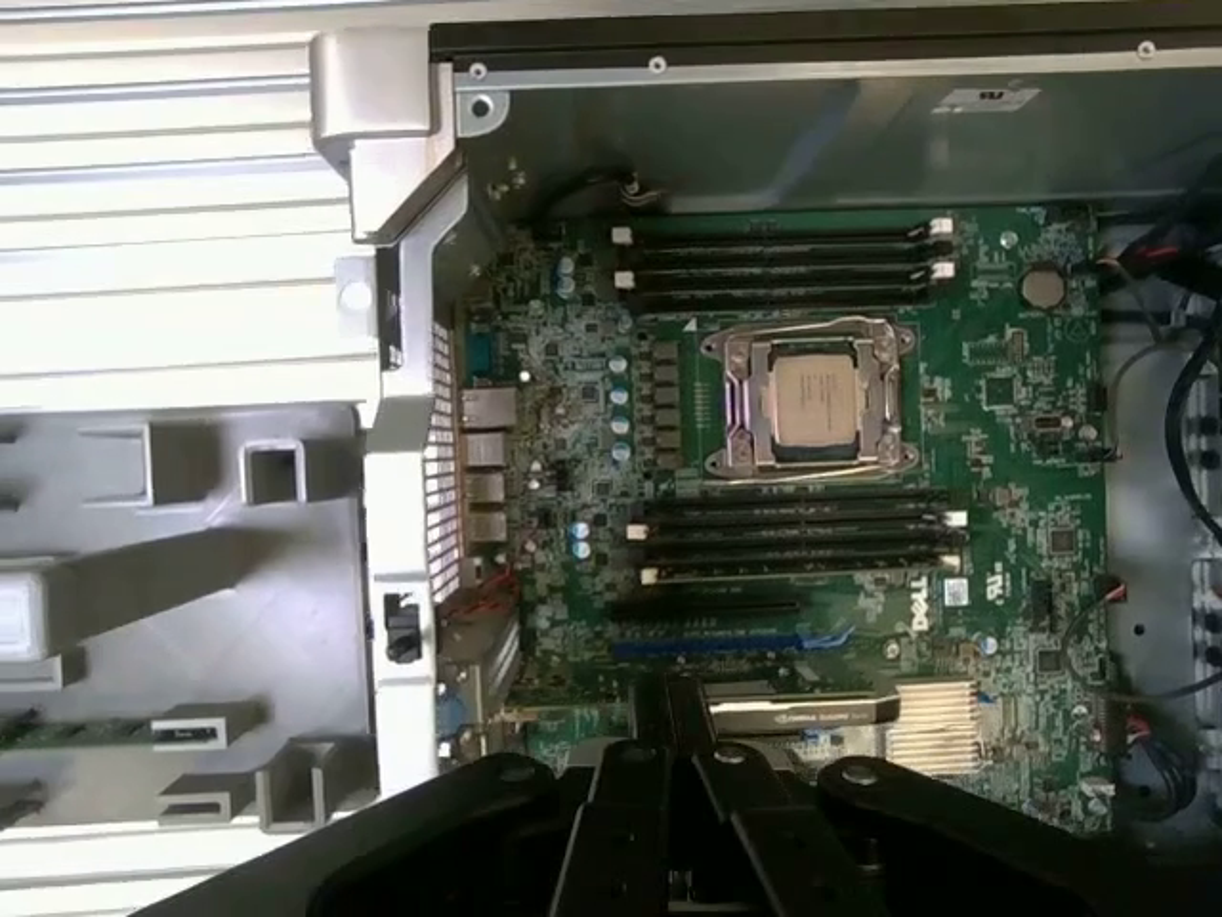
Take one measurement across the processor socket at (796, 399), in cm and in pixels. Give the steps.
Real size ≈ 8.2 cm
Edge pixels: (726, 402), (900, 396)
Apparent size = √((900 - 726)² + (402 - 396)²) = 174 px
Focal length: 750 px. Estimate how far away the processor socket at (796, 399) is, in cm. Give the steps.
Distance = focal length · real size / apparent size = 750 · 8.2 / 174 = 35.3 cm
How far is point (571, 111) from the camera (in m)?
0.233
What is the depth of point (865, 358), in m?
0.353
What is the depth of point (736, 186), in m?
0.326
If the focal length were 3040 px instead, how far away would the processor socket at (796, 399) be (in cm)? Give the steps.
Distance = focal length · real size / apparent size = 3040 · 8.2 / 174 = 143.3 cm
